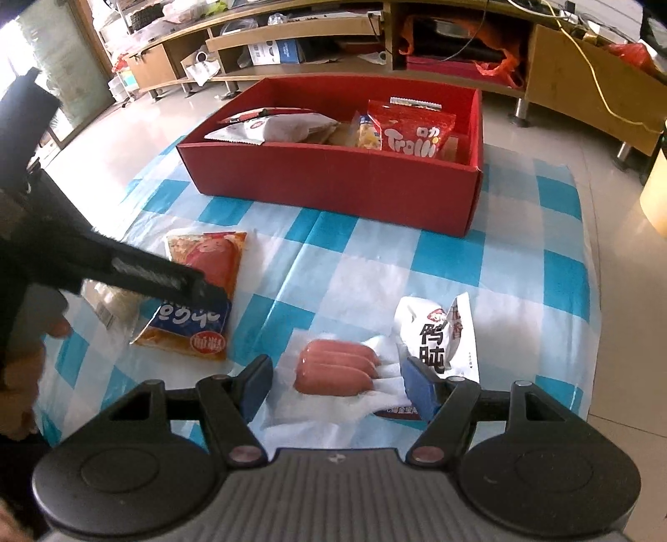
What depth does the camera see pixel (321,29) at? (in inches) 26.3 in
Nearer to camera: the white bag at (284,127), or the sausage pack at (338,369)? the sausage pack
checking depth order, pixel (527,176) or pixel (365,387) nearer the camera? pixel (365,387)
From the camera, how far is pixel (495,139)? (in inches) 28.0 in
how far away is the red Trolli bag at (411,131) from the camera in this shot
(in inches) 9.6 in
